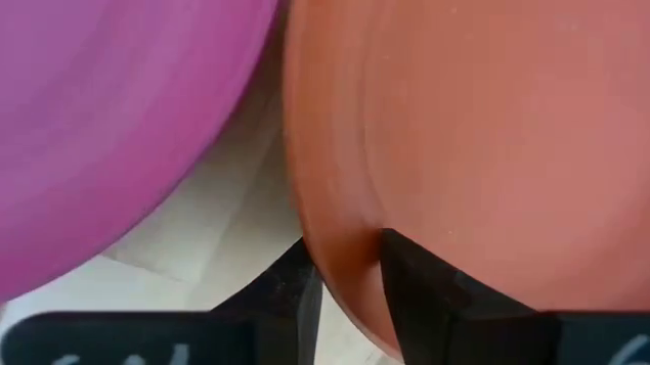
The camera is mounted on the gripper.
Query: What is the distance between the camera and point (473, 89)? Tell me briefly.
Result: 4.3 inches from the camera.
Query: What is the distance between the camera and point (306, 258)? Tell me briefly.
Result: 3.2 inches from the camera.
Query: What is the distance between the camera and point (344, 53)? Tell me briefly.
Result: 3.4 inches from the camera.
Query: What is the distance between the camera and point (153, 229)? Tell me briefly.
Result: 3.9 inches from the camera.
